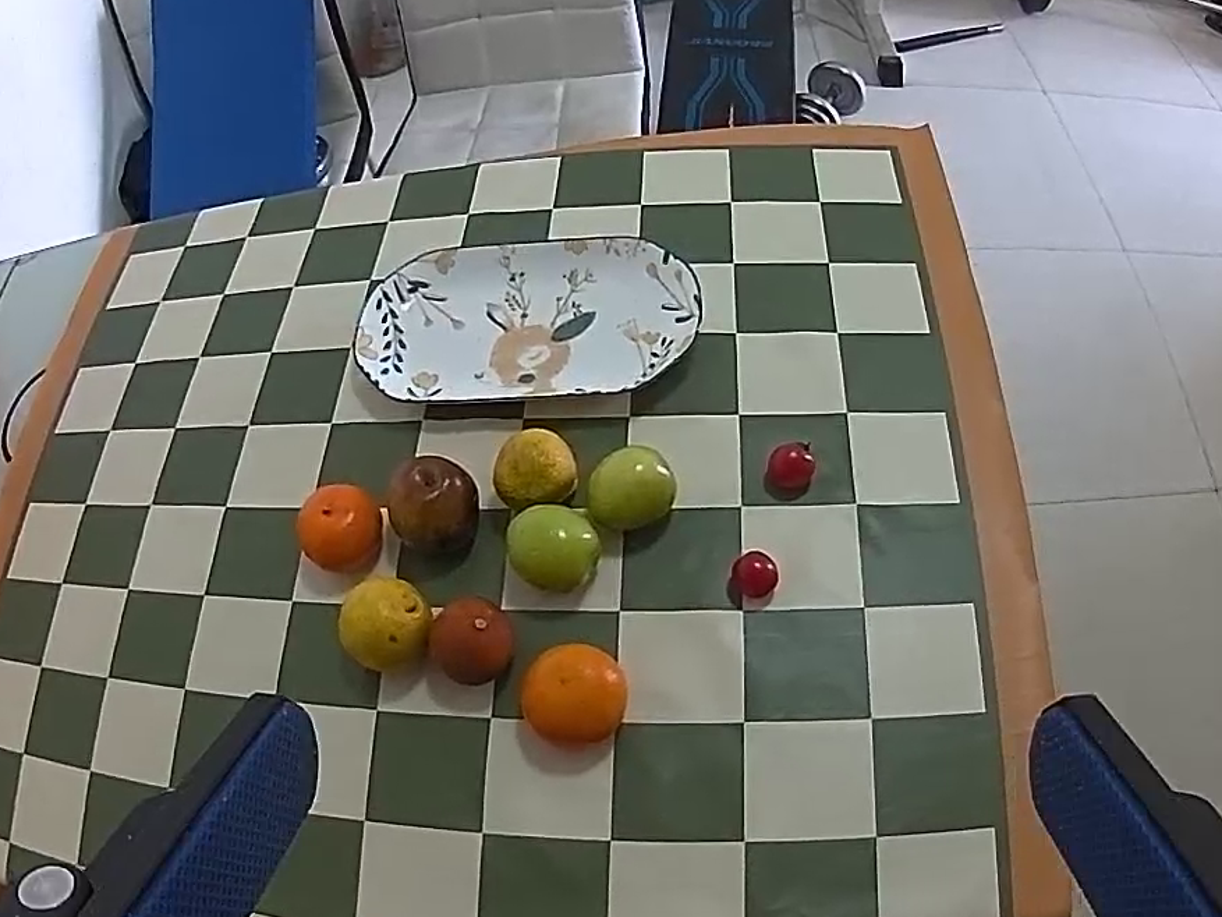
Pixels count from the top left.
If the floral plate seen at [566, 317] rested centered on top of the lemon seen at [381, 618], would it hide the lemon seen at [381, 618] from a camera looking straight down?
yes

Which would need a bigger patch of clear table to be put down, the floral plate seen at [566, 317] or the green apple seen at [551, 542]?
the floral plate

